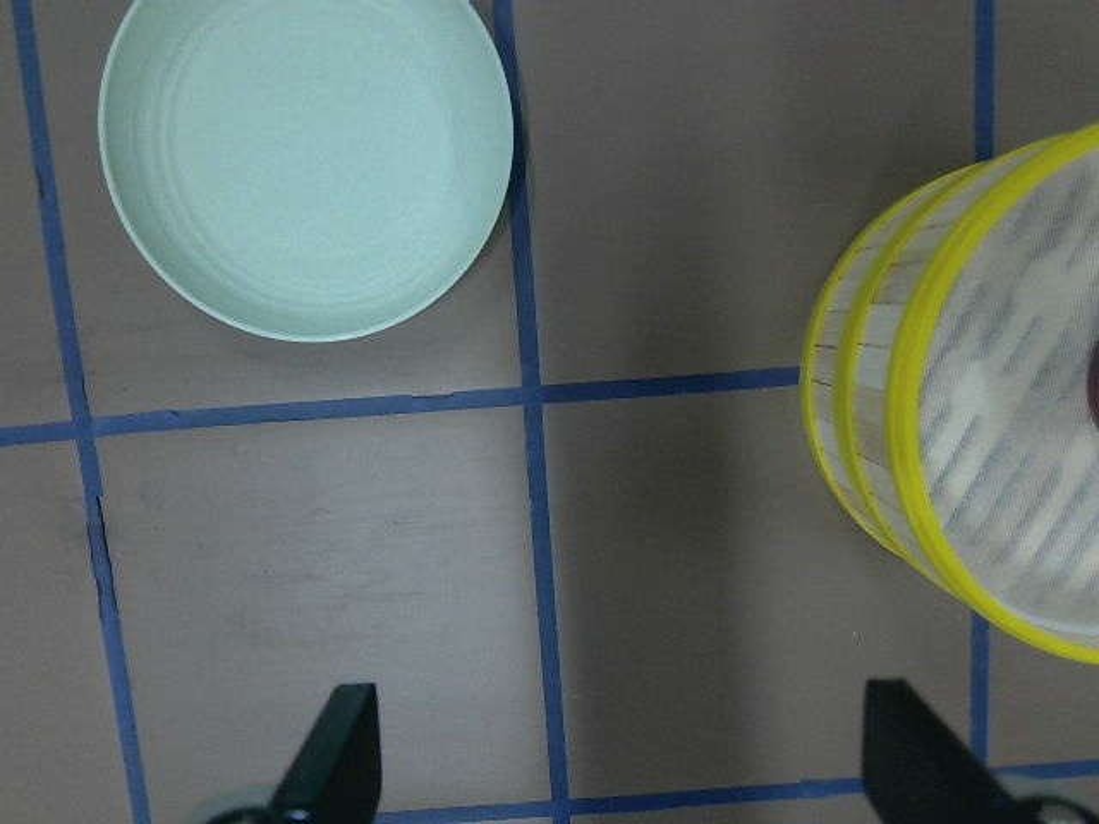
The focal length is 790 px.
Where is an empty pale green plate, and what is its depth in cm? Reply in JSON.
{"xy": [311, 163], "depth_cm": 40.8}
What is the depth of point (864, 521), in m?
0.40
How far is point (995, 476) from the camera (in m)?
0.34
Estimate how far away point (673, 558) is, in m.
0.44
